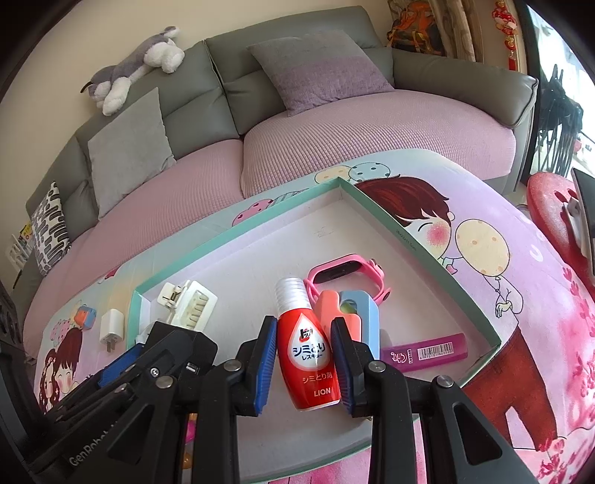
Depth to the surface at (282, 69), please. 55.7 centimetres.
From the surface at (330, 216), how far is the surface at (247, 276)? 11.1 centimetres.
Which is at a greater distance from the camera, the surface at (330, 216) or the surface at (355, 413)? The surface at (330, 216).
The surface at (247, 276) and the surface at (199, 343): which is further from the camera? The surface at (247, 276).
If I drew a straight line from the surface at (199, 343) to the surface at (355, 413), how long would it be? 11.6 centimetres.
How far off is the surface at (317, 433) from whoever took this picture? 12.5 centimetres.
